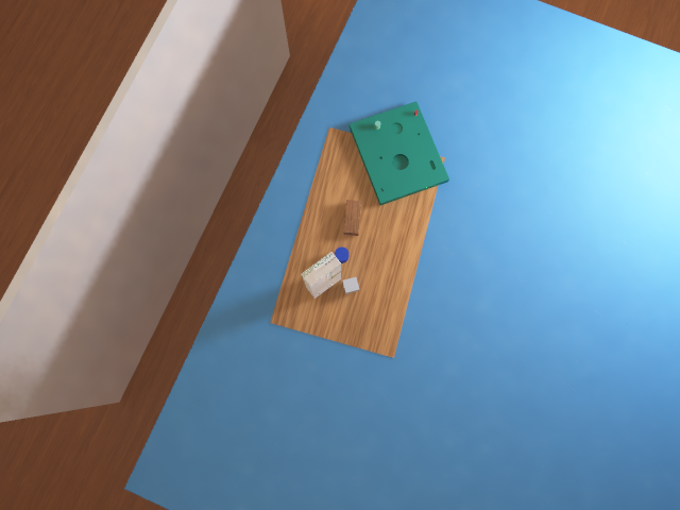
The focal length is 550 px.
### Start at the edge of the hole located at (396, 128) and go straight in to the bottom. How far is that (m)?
0.004 m

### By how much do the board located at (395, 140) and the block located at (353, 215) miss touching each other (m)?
0.036 m

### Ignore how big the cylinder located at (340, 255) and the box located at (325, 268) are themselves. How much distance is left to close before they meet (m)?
0.017 m

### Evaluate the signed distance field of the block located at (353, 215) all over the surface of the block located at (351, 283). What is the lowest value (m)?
0.091 m

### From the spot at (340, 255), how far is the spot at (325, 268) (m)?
0.163 m

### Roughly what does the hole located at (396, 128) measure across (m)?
0.026 m

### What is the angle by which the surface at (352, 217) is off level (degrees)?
0°

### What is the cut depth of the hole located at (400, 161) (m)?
0.010 m

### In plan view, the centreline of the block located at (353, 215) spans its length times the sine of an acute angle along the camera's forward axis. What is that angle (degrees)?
85°

